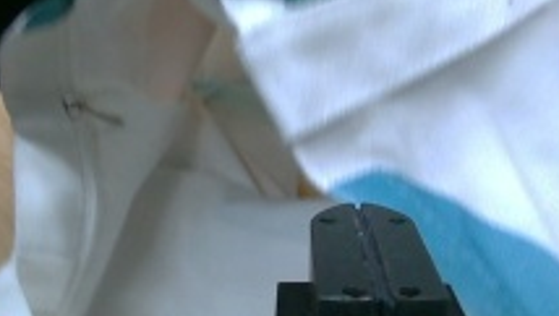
**Between pixel x=218, y=306 and pixel x=367, y=215, which is at greater depth?**
It's pixel x=218, y=306.

**Do you think pixel x=160, y=296 or pixel x=427, y=262 is closer to the camera?**
Pixel x=427, y=262 is the nearer one.

**Please tell me the depth of pixel x=30, y=275 as seen from the camera.**
Around 23.5 cm.

**Give me the range from the camera to pixel x=129, y=257.**
28.1 cm.

**Say whether pixel x=66, y=223 is located less than 14 cm from the camera that shot this. Reply YES or NO.**
NO

**Distance between pixel x=129, y=257 and pixel x=218, y=306 please**
It comes to 5.2 cm.

**what's the real distance pixel x=66, y=223 to pixel x=160, y=296**
That's roughly 6.2 cm.

